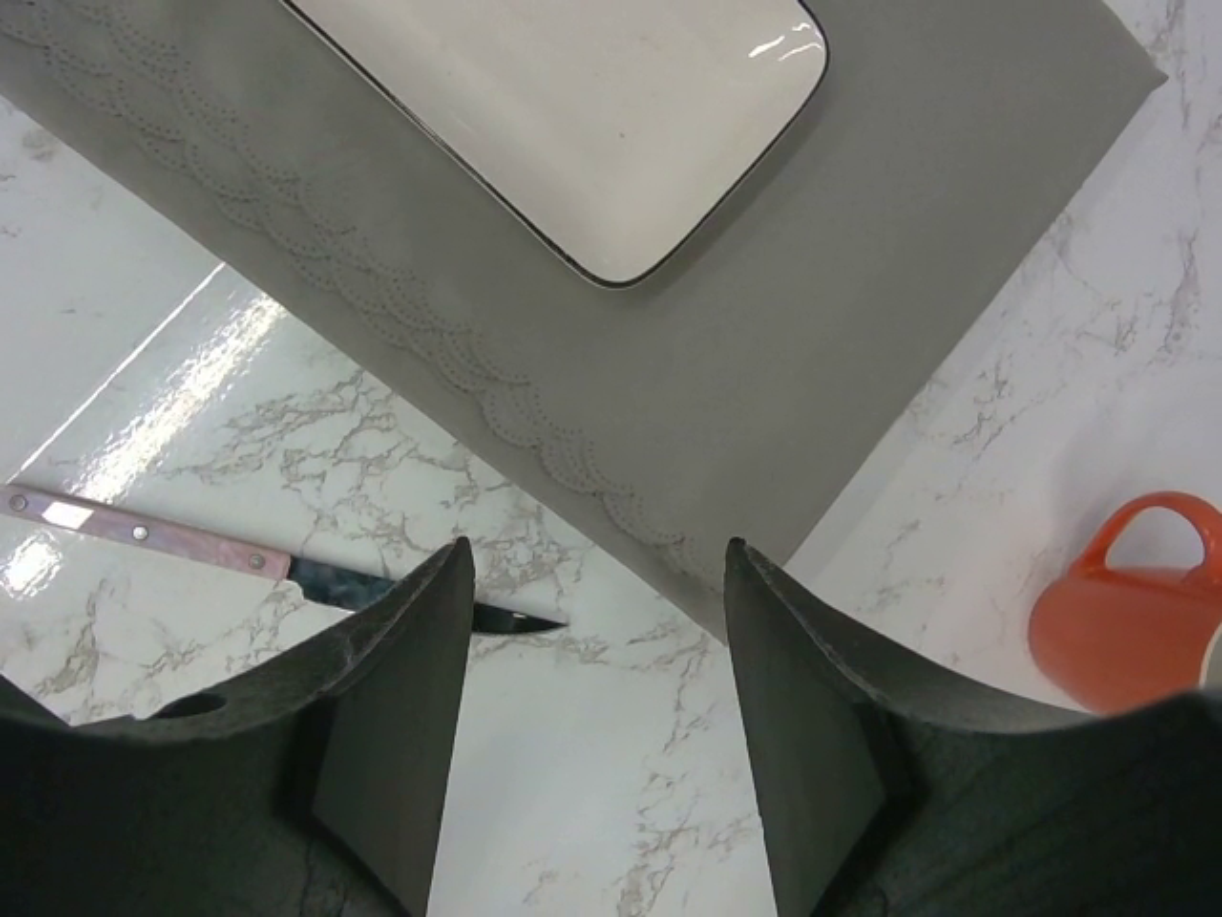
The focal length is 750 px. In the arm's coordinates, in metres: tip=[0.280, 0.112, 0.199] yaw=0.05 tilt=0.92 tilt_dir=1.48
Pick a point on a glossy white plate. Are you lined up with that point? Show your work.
Glossy white plate: pixel (608, 115)
Where the gripper would land if lowered vertically: (527, 523)
Error right in the picture ~ 0.033 m
Error up in the picture ~ 0.177 m
Picture right, in the arm's axes = (cos(yaw), sin(yaw)) = (cos(0.05), sin(0.05)) = (0.999, 0.050)
Picture up, in the arm's axes = (-sin(yaw), cos(yaw)) = (-0.050, 0.999)
Move = error right * picture right + error up * picture up = 0.033 * (0.999, 0.050) + 0.177 * (-0.050, 0.999) = (0.024, 0.178) m
New position = tip + move = (0.280, 0.112) + (0.024, 0.178) = (0.304, 0.290) m
Length of the move = sqrt(0.024**2 + 0.178**2) = 0.180 m
Lined up (within 0.02 m)? 0.180 >= 0.02, so no
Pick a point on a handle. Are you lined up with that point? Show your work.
Handle: pixel (1207, 520)
Where the gripper would land if lowered vertically: (527, 523)
Error right in the picture ~ 0.261 m
Error up in the picture ~ 0.001 m
Picture right, in the arm's axes = (cos(yaw), sin(yaw)) = (cos(0.05), sin(0.05)) = (0.999, 0.050)
Picture up, in the arm's axes = (-sin(yaw), cos(yaw)) = (-0.050, 0.999)
Move = error right * picture right + error up * picture up = 0.261 * (0.999, 0.050) + 0.001 * (-0.050, 0.999) = (0.261, 0.014) m
New position = tip + move = (0.280, 0.112) + (0.261, 0.014) = (0.541, 0.126) m
Length of the move = sqrt(0.261**2 + 0.014**2) = 0.261 m
Lined up (within 0.02 m)? 0.261 >= 0.02, so no
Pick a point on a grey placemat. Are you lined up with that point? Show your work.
Grey placemat: pixel (701, 405)
Where the gripper would land if lowered vertically: (527, 523)
Error right in the picture ~ 0.077 m
Error up in the picture ~ 0.051 m
Picture right, in the arm's axes = (cos(yaw), sin(yaw)) = (cos(0.05), sin(0.05)) = (0.999, 0.050)
Picture up, in the arm's axes = (-sin(yaw), cos(yaw)) = (-0.050, 0.999)
Move = error right * picture right + error up * picture up = 0.077 * (0.999, 0.050) + 0.051 * (-0.050, 0.999) = (0.074, 0.055) m
New position = tip + move = (0.280, 0.112) + (0.074, 0.055) = (0.354, 0.167) m
Length of the move = sqrt(0.074**2 + 0.055**2) = 0.092 m
Lined up (within 0.02 m)? 0.092 >= 0.02, so no
